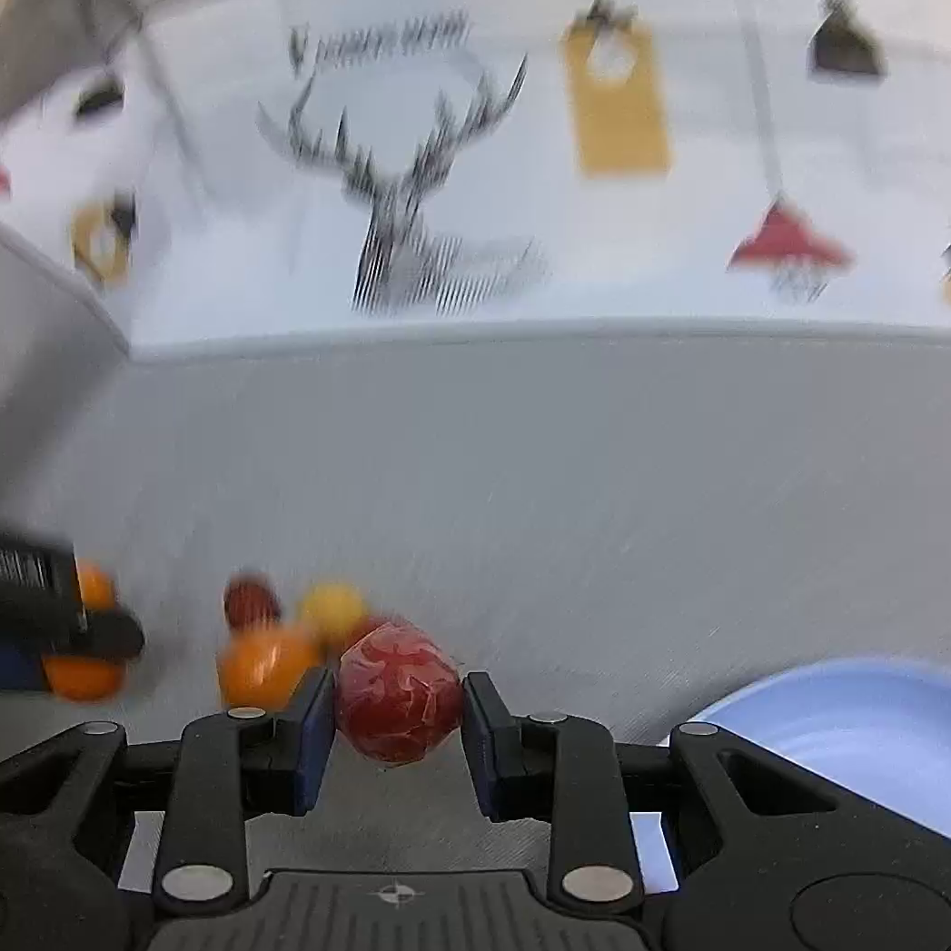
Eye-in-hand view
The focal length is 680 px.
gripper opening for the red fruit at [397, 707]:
2.7cm.
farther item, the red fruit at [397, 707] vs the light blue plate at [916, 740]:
The light blue plate.
